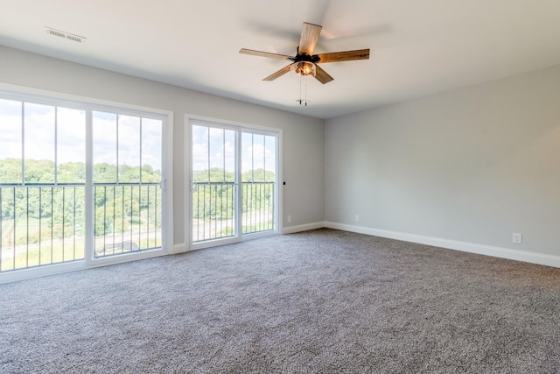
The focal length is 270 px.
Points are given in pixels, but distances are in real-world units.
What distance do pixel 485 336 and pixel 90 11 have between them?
4.01 m

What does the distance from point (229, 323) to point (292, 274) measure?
1.20 m

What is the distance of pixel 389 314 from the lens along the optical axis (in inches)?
85.2

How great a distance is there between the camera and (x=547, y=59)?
315cm

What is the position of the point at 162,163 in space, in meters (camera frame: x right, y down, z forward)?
(-1.76, -0.35, 4.00)

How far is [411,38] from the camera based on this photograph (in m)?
2.68

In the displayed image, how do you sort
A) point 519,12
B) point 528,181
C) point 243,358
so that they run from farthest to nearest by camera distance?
point 528,181
point 519,12
point 243,358

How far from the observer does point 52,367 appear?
5.14 ft

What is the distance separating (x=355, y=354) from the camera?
65.9 inches

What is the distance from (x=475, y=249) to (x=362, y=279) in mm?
2297

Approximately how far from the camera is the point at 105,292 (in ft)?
8.60

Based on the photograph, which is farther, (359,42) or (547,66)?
(547,66)

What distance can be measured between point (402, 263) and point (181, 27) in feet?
12.2

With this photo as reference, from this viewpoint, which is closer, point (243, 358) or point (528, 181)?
point (243, 358)

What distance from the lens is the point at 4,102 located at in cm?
293

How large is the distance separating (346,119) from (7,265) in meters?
5.74

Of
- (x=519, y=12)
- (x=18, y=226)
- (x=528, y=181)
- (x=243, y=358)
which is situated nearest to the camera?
(x=243, y=358)

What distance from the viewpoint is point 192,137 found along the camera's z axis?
4.29 m

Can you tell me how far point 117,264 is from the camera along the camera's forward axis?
138 inches

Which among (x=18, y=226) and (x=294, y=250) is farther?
(x=294, y=250)

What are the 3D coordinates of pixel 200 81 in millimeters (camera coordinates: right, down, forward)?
(-1151, -1527, 3879)

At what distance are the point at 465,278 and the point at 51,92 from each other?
5174mm

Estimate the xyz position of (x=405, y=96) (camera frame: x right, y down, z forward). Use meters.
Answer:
(2.13, -1.53, 4.53)
